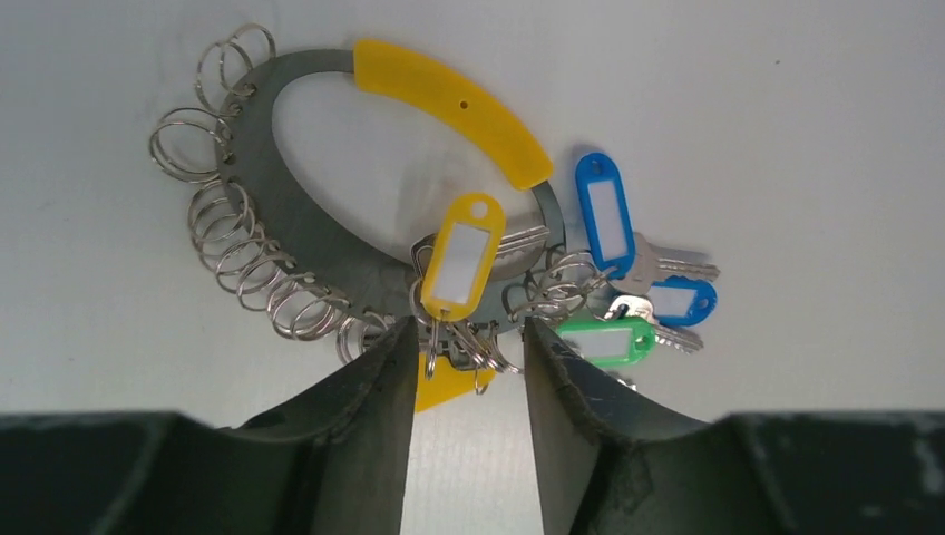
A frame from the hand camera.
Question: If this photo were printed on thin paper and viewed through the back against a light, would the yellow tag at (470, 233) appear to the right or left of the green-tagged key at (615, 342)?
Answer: Right.

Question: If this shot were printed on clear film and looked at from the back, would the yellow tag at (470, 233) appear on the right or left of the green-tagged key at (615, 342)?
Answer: Right.

